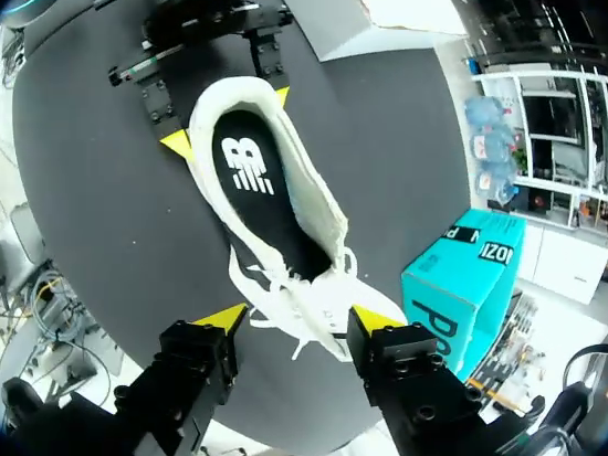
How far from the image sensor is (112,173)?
170 mm

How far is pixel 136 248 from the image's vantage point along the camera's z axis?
197 mm

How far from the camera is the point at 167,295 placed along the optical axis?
0.221m

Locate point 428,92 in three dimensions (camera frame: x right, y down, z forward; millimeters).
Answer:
(226, -244, 328)

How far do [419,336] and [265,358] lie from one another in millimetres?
283

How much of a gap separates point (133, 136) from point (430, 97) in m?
0.455

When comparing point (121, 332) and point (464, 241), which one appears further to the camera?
point (464, 241)

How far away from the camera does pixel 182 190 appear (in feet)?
0.684

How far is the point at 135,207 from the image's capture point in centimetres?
18.9

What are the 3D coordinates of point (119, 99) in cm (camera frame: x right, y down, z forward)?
(-18.5, -12.9, 15.4)

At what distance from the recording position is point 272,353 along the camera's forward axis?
30.0 cm

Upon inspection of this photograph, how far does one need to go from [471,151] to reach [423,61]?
6.779ft

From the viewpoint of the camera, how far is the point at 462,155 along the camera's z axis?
409 mm

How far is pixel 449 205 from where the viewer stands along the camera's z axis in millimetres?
415

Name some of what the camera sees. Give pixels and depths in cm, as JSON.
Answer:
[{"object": "shoebox", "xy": [464, 284], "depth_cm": 28.8}, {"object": "trainer", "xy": [311, 212], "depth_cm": 19.9}]

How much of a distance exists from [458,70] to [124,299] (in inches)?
106.85

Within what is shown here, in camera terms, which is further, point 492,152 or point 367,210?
point 492,152

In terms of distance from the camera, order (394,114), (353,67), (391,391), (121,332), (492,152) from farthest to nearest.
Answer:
(492,152)
(394,114)
(353,67)
(121,332)
(391,391)
